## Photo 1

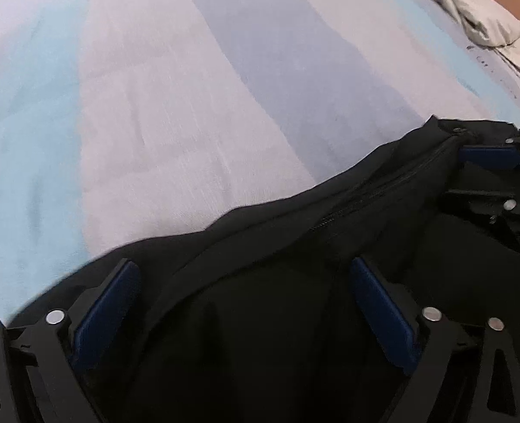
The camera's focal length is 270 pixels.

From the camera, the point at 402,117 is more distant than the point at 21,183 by five centimetres.
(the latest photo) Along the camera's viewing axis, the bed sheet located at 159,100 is eighteen centimetres out.
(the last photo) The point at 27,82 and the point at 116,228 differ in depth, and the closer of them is the point at 116,228.
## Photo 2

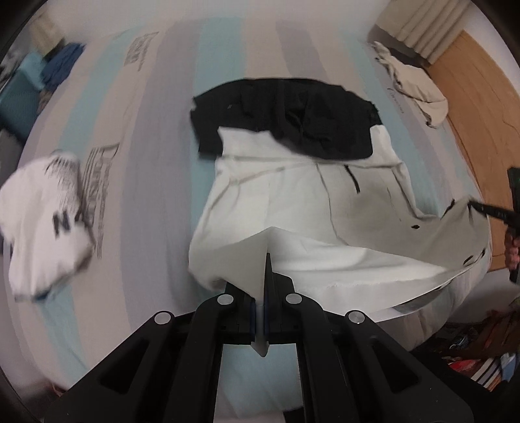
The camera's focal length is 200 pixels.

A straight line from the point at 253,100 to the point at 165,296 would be forty-five centimetres long.
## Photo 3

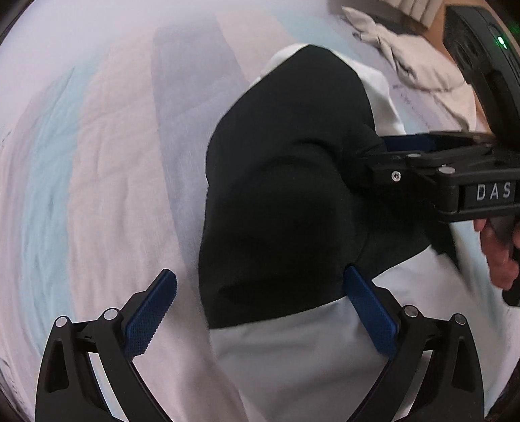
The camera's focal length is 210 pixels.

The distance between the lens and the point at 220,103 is twenty-four centimetres.
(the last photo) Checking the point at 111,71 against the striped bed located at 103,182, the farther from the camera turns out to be the point at 111,71.
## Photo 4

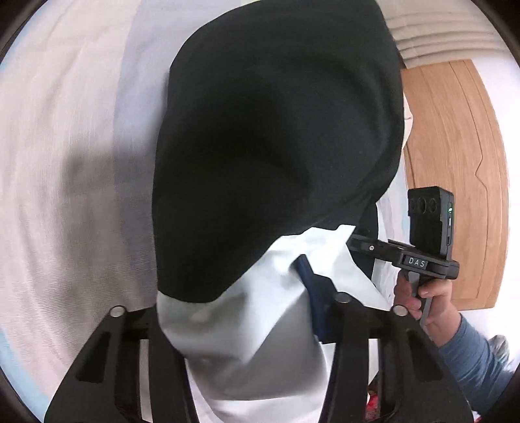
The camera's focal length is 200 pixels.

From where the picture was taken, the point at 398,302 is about nineteen centimetres away.
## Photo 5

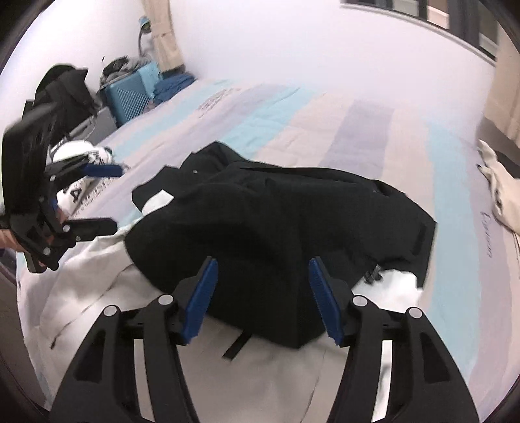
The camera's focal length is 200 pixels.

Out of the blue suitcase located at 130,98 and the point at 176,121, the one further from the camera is the blue suitcase located at 130,98.
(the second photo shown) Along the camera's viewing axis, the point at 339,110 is forty-two centimetres out.
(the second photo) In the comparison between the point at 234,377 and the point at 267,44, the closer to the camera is the point at 234,377.
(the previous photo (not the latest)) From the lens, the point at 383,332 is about six centimetres away.
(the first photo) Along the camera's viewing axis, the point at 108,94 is nineteen centimetres out.
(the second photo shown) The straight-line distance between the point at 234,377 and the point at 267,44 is ninety-three centimetres.
